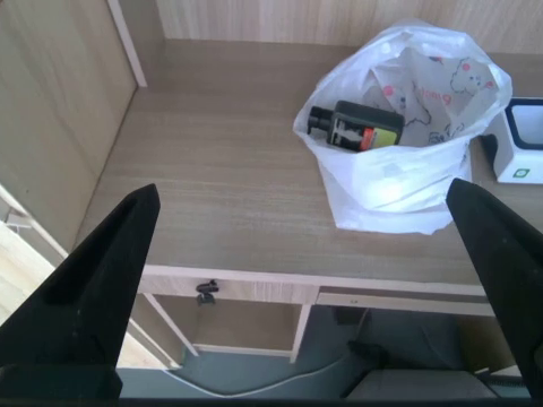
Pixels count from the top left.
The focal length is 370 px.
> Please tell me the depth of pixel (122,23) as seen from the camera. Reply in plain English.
Pixel (122,23) sits about 53.0 centimetres away.
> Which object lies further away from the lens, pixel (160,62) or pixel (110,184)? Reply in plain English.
Pixel (160,62) is the farther one.
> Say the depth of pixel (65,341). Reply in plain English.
It's roughly 7.3 centimetres from the lens.
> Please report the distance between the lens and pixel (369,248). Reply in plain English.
Close to 45.7 centimetres.
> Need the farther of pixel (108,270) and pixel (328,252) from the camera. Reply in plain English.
Pixel (328,252), by depth.
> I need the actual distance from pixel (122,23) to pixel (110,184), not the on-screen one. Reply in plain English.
Looks like 23.0 centimetres.
